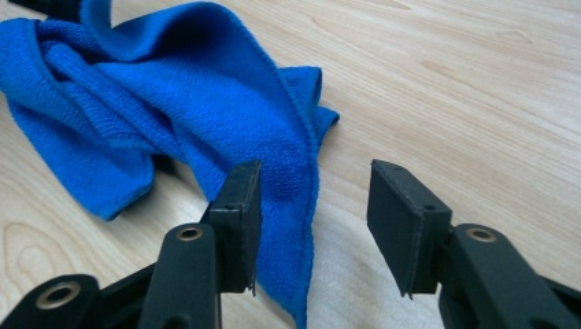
Depth-wise, which is further back, point (356, 88) or the cloth at (136, 103)? point (356, 88)
Tell me the distance from the camera to point (544, 17). [cm] 21.0
Range to point (125, 124) in cm? 15.2
State how much farther from the camera point (55, 95) is than point (374, 204). [cm] 5.3
Please give distance of the cloth at (136, 103) from point (356, 88). [cm] 12.6
please estimate depth for point (41, 96)
[cm] 14.7
Please give distance of point (544, 17) from point (362, 228). [cm] 21.2
How far do you reckon point (125, 124) is from point (55, 95) in cm? 3.6
